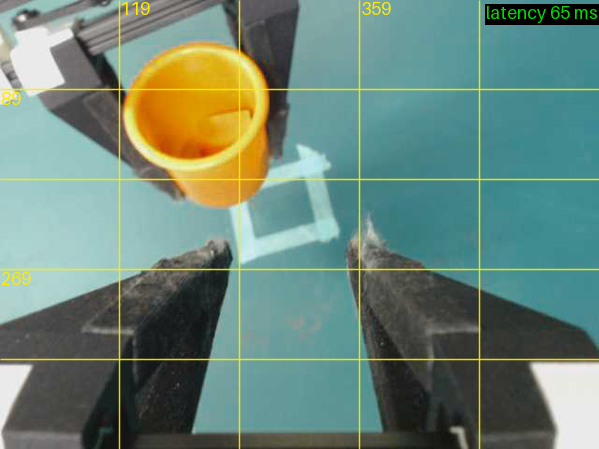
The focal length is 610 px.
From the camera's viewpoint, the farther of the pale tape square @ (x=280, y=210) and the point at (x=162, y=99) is the pale tape square @ (x=280, y=210).
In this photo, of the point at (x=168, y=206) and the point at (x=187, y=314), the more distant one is the point at (x=168, y=206).
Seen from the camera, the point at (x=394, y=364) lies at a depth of 124 mm.
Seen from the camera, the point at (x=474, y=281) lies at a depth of 364 mm.
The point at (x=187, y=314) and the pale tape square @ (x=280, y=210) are 286 mm apart.
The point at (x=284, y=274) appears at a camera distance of 386 mm.
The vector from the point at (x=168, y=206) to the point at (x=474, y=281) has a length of 205 mm.
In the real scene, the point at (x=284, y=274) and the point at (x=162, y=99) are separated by 158 mm, point to point.
